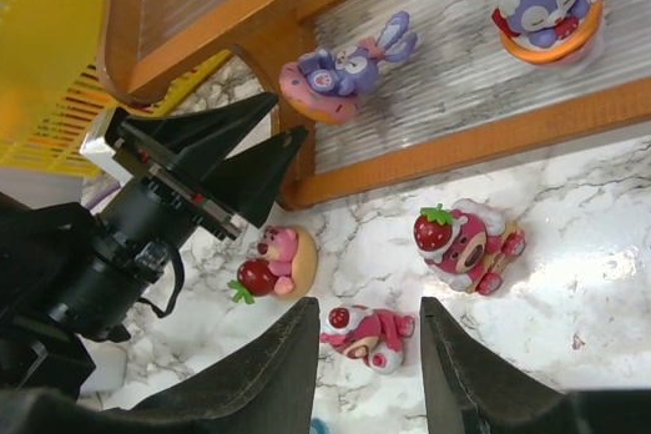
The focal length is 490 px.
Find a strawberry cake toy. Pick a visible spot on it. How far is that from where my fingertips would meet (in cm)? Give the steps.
Where the fingertips would meet: pixel (368, 310), depth ≈ 14.9 cm
Strawberry cake toy: pixel (467, 242), depth ≈ 27.0 cm
Ahead = object depth − fingertip depth = 27.0 − 14.9 = 12.1 cm
Right of the fingertips ≈ 4.9 cm
Down from the fingertips ≈ -2.1 cm
Distance = √(ahead² + right² + down²) = √(12.1² + 4.9² + (-2.1)²) = 13.2 cm
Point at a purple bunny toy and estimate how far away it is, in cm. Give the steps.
Location: (348, 74)
Edge pixels: (309, 85), (417, 36)
Apparent span = √((417 − 309)² + (85 − 36)²) = 119 px
Real span ≈ 8.7 cm
Depth = focal length × real span / apparent span = 490 × 8.7 / 119 = 35.8 cm
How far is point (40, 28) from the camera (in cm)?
41.7
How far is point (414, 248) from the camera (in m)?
0.35
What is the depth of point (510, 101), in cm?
31.7
